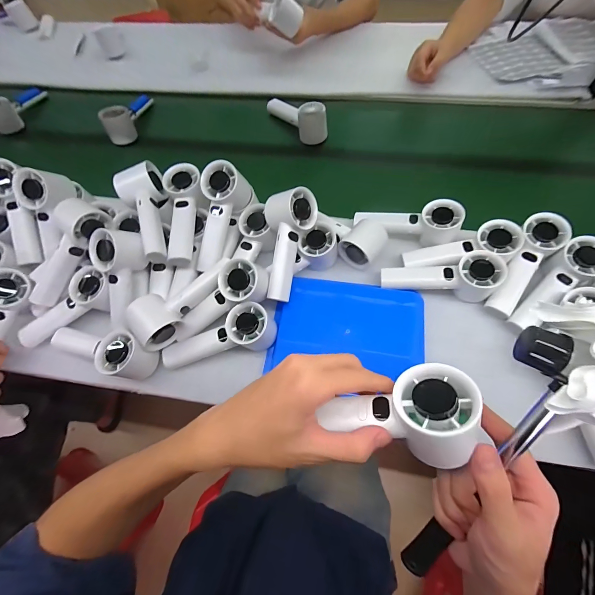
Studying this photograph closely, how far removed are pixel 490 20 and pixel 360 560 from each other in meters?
1.114

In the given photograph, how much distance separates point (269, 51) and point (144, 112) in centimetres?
36.8

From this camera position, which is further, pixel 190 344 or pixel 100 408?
pixel 100 408

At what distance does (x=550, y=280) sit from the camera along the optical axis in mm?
411

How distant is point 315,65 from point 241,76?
0.676ft

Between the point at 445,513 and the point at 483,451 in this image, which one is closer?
the point at 483,451

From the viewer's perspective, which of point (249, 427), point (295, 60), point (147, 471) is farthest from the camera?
point (295, 60)

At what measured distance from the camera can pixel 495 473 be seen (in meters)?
0.209

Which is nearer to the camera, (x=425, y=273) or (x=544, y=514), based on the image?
(x=544, y=514)

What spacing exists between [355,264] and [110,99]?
96.1 cm

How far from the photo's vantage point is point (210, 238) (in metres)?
0.446

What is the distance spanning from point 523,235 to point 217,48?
0.829 meters

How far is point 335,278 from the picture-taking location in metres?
0.478

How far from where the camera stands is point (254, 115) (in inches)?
26.96

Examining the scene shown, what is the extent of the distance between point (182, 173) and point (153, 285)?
0.578 ft

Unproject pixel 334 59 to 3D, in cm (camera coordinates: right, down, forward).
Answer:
(10.0, -64.9, 82.4)

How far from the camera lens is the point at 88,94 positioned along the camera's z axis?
867 millimetres

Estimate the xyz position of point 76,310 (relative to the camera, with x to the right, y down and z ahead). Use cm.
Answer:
(-32.0, 1.9, 43.9)

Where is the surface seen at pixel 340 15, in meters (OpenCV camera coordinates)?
(0.106, -0.691, 0.741)

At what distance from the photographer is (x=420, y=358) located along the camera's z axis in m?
0.408

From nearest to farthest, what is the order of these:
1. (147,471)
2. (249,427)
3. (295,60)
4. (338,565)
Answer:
1. (249,427)
2. (147,471)
3. (338,565)
4. (295,60)

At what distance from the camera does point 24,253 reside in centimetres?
47.5

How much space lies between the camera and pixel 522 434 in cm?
21.5
